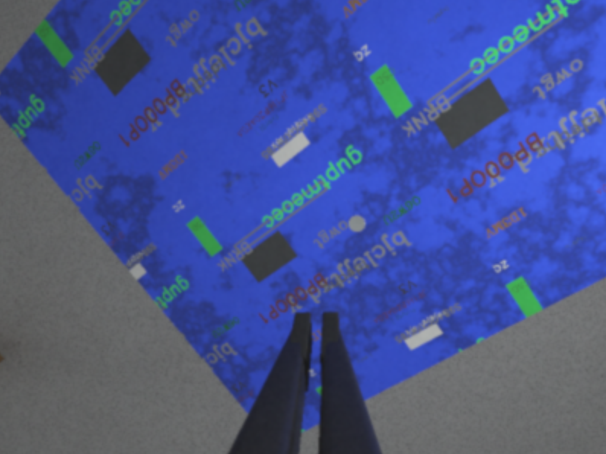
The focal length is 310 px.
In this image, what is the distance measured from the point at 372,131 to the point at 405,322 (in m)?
0.257

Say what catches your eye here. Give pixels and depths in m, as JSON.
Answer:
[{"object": "coin", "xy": [357, 223], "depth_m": 0.396}]

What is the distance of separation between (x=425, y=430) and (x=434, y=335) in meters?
1.163

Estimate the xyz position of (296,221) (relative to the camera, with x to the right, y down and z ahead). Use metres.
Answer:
(-0.007, -0.005, 0.416)

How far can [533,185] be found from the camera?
13.48 inches

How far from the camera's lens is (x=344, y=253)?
409 mm

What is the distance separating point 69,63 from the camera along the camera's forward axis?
1.458ft

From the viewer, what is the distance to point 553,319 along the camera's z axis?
3.412ft

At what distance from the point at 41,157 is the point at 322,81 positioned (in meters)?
0.415

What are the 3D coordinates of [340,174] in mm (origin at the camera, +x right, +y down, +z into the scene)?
(50, -65, 391)

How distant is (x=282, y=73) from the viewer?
38.5cm

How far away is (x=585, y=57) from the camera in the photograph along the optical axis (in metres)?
0.310

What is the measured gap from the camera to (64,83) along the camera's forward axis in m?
0.452

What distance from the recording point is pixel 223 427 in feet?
4.794

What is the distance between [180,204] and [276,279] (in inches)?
6.67
